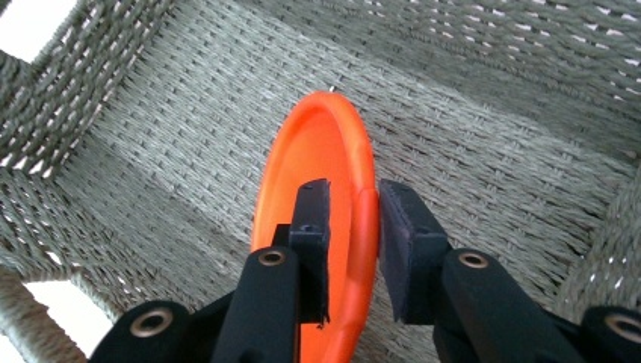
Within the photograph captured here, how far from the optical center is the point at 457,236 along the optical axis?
202mm

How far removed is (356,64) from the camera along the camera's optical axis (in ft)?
0.807

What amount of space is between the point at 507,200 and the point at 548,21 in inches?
3.92

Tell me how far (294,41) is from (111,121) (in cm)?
18.1

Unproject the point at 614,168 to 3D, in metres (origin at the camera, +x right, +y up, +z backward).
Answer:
(0.171, 0.007, -0.189)

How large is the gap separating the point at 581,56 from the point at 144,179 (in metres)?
0.312

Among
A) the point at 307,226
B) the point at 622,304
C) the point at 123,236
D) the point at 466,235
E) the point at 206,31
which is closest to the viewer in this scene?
the point at 307,226

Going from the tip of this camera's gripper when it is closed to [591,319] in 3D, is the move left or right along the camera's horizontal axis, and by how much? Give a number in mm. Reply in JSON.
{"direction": "right", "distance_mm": 37}

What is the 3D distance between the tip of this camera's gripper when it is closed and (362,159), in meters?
0.017

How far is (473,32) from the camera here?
20.4 cm

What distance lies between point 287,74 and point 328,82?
0.115 ft

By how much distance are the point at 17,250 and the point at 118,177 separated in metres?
0.110

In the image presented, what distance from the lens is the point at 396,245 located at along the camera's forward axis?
0.264ft

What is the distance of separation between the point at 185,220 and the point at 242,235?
0.052 meters

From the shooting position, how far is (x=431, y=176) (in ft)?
0.704

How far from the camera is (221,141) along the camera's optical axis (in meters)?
0.263

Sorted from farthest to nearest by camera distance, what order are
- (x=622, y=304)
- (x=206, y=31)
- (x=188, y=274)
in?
(x=206, y=31)
(x=188, y=274)
(x=622, y=304)

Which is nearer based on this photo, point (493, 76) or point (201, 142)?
point (493, 76)

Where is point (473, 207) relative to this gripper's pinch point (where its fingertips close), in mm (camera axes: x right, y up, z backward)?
(87, -10, -91)

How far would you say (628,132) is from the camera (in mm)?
191

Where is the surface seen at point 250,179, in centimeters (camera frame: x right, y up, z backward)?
(-5.3, 0.2, -24.9)

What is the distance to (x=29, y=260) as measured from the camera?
0.177 metres

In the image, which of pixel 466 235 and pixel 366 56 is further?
pixel 366 56

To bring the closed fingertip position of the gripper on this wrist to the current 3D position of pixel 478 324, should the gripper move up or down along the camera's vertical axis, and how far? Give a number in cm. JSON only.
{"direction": "down", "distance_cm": 1.6}

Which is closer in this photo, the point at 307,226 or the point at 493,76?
the point at 307,226

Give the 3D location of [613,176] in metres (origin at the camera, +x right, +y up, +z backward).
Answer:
(0.169, 0.003, -0.189)

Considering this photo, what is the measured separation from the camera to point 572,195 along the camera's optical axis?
19.2cm
